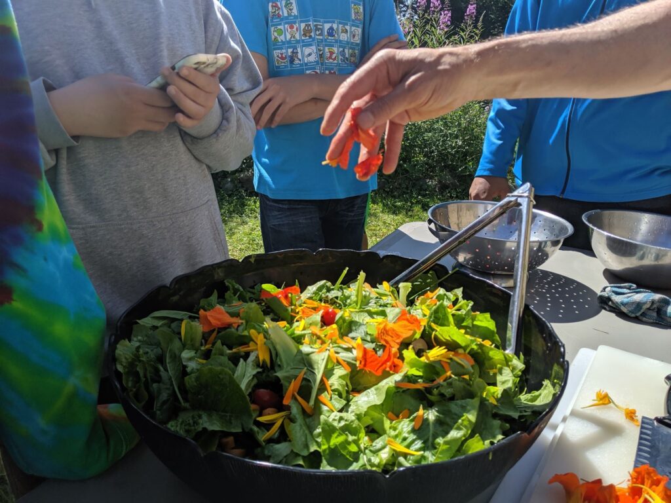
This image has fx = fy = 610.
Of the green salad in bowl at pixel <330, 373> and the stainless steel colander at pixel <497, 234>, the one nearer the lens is the green salad in bowl.
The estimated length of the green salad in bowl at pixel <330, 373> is 0.457m.
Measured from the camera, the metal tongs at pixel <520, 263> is 0.703m away.
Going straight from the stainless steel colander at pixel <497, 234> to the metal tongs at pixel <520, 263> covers 0.421m.
